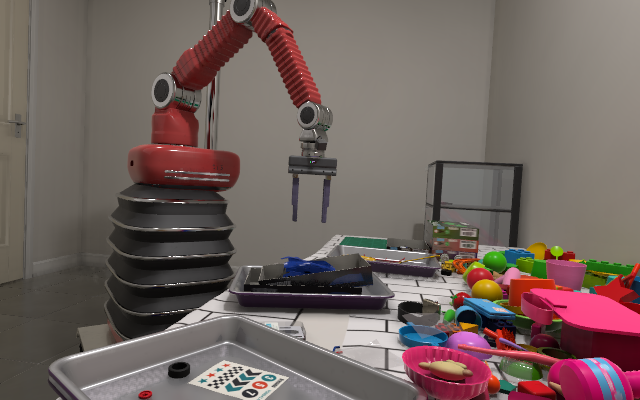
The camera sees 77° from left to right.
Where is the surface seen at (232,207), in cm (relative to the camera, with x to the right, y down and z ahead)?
(-64.2, 5.5, 296.4)

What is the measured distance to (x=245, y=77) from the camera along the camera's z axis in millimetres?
2917

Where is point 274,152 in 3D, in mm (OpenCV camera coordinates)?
(-327, -341, 2899)

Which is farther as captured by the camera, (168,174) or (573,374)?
(168,174)

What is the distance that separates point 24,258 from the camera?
105.67 inches

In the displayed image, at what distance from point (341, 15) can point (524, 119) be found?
1495mm

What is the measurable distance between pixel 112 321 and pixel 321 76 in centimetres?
208.9

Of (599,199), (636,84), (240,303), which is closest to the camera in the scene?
(240,303)

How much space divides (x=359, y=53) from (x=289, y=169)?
1972 mm

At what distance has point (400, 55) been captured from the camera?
2.73m

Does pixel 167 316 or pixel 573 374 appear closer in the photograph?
pixel 573 374

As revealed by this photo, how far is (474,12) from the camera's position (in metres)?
2.65

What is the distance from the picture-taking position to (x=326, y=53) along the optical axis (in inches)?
110.84

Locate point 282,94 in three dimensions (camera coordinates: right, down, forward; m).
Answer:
(-0.267, -0.751, 2.876)

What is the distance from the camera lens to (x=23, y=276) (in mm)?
2685

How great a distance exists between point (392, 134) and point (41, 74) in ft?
7.91

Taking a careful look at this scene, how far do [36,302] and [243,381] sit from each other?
234.5 centimetres

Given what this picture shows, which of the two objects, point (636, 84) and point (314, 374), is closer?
point (314, 374)

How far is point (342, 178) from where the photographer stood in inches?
111.20

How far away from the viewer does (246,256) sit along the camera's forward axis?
9.704ft

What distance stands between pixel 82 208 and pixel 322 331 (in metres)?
3.13

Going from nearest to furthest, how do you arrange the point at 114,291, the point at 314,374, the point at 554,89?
the point at 314,374, the point at 114,291, the point at 554,89

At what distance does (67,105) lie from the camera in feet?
9.73
